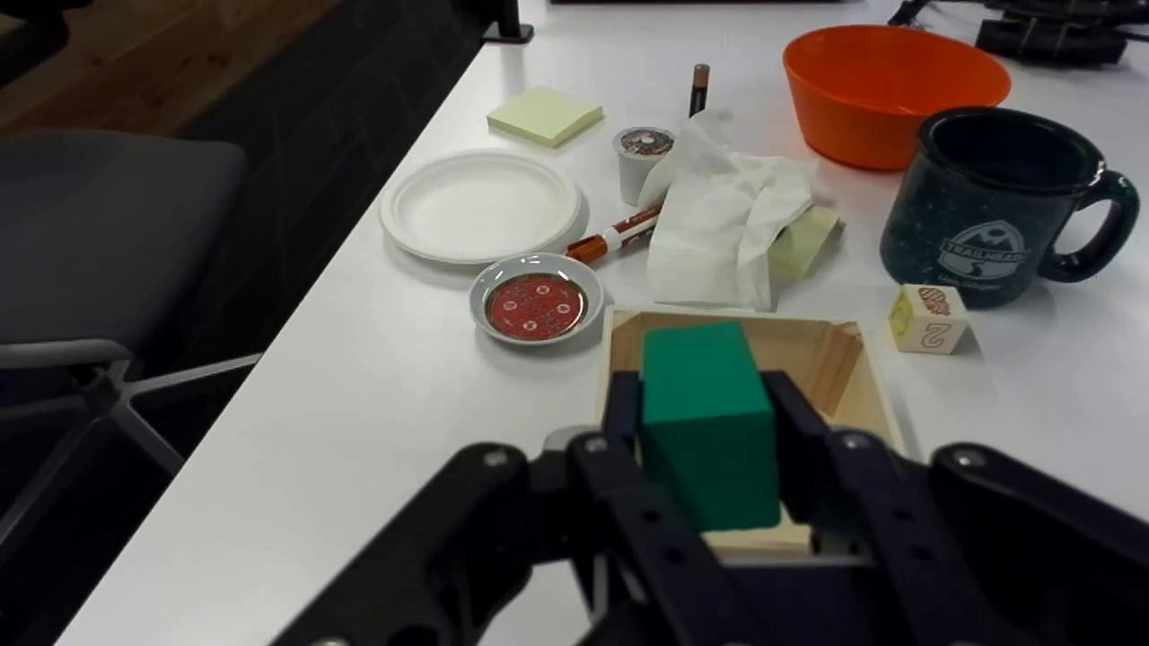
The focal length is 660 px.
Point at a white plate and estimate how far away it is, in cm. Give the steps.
Location: (480, 205)
Edges: (382, 225), (582, 189)
Apparent size = sqrt((582 - 382)^2 + (225 - 189)^2) = 203 px
True size: about 15.1 cm
Distance from the camera = focal length * true size / apparent size = 660 * 15.1 / 203 = 49.1 cm
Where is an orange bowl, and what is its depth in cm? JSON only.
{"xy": [883, 91], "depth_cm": 60.9}
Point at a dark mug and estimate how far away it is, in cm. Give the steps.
Location: (973, 206)
Edges: (981, 308), (1047, 119)
Apparent size = sqrt((1047 - 981)^2 + (308 - 119)^2) = 200 px
True size: about 12.4 cm
Distance from the camera = focal length * true size / apparent size = 660 * 12.4 / 200 = 40.9 cm
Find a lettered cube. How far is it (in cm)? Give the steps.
Location: (928, 318)
Edges: (927, 353), (930, 287)
Apparent size = sqrt((930 - 927)^2 + (353 - 287)^2) = 66 px
True size: about 4.0 cm
Distance from the camera = focal length * true size / apparent size = 660 * 4.0 / 66 = 40.0 cm
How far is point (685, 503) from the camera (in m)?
0.149
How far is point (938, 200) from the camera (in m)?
0.392
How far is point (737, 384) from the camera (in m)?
0.155
